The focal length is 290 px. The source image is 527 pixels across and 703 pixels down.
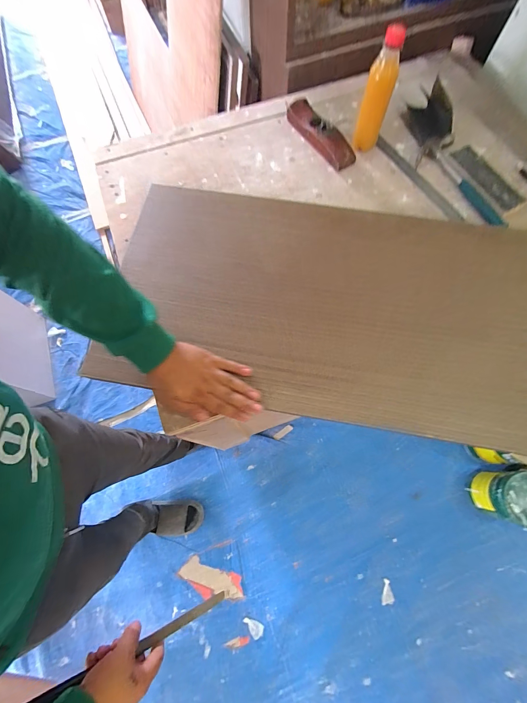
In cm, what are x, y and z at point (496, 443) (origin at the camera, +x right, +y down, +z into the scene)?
(34.3, 13.8, 42.5)

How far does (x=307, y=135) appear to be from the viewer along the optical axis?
0.67 meters

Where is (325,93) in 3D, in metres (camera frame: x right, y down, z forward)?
(0.146, -0.603, 0.744)

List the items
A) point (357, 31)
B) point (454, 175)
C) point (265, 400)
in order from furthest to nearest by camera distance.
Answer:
point (357, 31) > point (454, 175) > point (265, 400)

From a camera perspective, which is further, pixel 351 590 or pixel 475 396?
pixel 351 590

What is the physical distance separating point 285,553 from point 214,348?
0.93 m

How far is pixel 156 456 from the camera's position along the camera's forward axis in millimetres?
855

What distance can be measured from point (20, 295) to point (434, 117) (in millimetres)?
1719

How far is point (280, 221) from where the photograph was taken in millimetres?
581

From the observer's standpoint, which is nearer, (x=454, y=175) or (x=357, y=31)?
(x=454, y=175)

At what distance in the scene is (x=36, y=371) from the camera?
1.30 meters

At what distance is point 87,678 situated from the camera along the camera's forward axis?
33.3 centimetres

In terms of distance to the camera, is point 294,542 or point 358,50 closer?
point 358,50

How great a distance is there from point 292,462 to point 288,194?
92.5 centimetres

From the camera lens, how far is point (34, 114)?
1955 mm

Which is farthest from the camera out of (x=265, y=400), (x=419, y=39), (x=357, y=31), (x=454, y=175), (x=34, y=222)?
(x=419, y=39)

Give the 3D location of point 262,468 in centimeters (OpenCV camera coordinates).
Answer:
(-0.2, 47.4, 113.9)

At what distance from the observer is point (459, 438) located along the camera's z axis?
0.43 metres

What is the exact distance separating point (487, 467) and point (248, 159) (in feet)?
4.30

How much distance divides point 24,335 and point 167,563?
1116 millimetres

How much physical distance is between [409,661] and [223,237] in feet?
4.66

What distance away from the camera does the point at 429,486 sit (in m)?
1.13

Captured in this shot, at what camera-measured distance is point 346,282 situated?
0.52m
